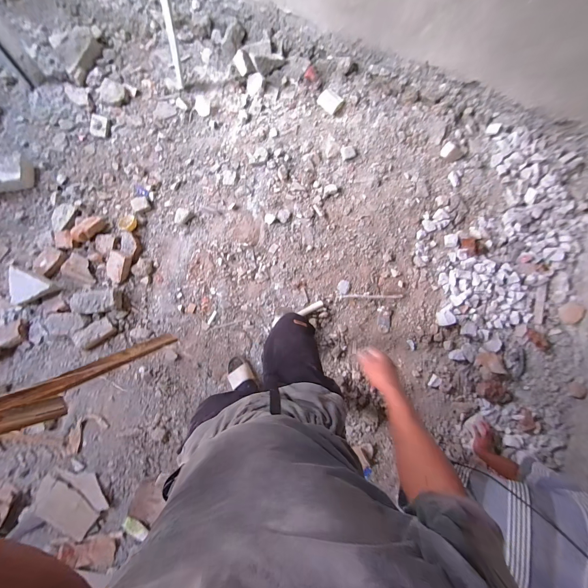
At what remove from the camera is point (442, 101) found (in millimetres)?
1610

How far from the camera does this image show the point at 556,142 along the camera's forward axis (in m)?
1.668

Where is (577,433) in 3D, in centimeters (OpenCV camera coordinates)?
(155.3, 76.5, 143.8)

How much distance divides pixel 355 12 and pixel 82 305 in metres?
1.967

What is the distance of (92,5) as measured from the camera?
1.380 m

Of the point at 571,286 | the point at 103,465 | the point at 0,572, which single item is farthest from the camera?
the point at 571,286

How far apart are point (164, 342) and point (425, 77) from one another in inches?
79.05

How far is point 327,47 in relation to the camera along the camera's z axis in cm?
151.9

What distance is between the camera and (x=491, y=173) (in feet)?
5.261

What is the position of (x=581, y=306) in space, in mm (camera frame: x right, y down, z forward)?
(1644, 73, 1501)

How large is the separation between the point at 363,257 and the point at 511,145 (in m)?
1.252

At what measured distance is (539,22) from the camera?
125.8 centimetres

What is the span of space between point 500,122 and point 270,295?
6.079 ft

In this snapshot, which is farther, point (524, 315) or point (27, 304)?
point (524, 315)

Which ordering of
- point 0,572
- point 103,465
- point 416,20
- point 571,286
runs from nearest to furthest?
point 0,572
point 103,465
point 416,20
point 571,286

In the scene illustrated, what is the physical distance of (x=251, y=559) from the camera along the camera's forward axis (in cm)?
18.6

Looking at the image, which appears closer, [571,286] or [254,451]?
[254,451]

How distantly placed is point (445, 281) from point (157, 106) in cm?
180.5

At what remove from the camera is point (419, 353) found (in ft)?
4.547

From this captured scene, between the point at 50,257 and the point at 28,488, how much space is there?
0.977 metres

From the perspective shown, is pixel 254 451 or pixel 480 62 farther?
pixel 480 62

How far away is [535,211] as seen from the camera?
1.565m

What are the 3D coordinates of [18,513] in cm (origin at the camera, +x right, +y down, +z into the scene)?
(-110.8, 88.3, 105.6)
